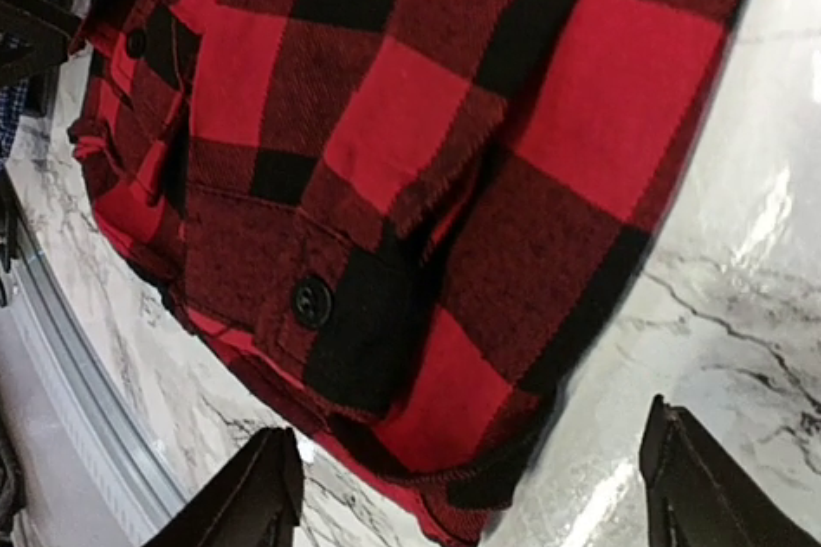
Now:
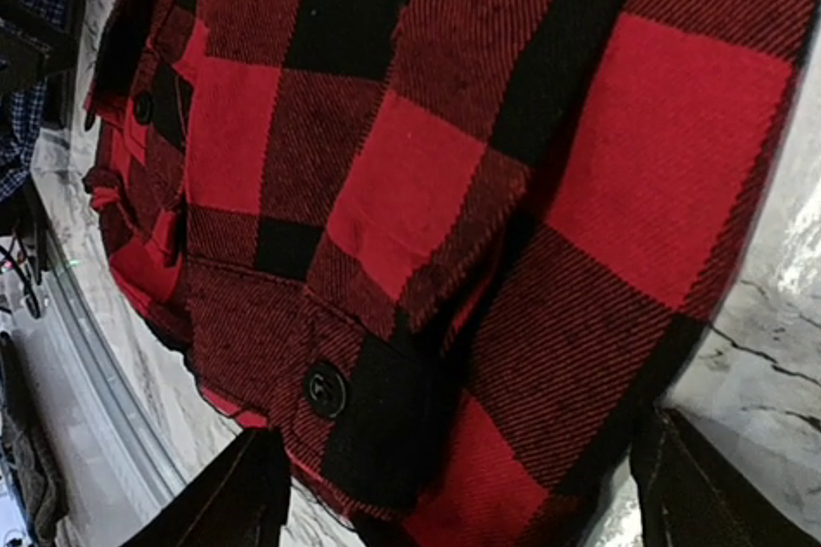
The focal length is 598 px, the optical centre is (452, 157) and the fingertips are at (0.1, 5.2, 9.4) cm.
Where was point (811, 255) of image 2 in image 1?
[758, 237]
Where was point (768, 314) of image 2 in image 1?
[722, 286]
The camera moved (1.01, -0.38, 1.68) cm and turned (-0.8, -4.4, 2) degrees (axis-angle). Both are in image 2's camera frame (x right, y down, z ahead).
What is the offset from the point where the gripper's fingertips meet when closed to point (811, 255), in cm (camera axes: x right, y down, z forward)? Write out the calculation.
In image 1: (758, 237)
Lens distortion: too large to triangulate
Depth by eye ~ 7.9 cm
Right of the camera ~ 5.5 cm
Down from the camera ~ 1.5 cm
Offset = (right, down, depth) - fingertips = (5.5, 1.5, 7.9) - (0.1, 5.2, 9.4) = (5.4, -3.7, -1.5) cm
Is that point where the fingertips would close? no
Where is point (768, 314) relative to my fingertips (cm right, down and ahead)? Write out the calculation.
In image 1: (722, 286)
Lens distortion: too large to triangulate
Depth by eye ~ 8.3 cm
Right of the camera ~ 5.0 cm
Down from the camera ~ 2.5 cm
Offset = (right, down, depth) - fingertips = (5.0, 2.5, 8.3) - (0.1, 5.2, 9.4) = (4.9, -2.7, -1.1) cm
Is that point where the fingertips would close? no
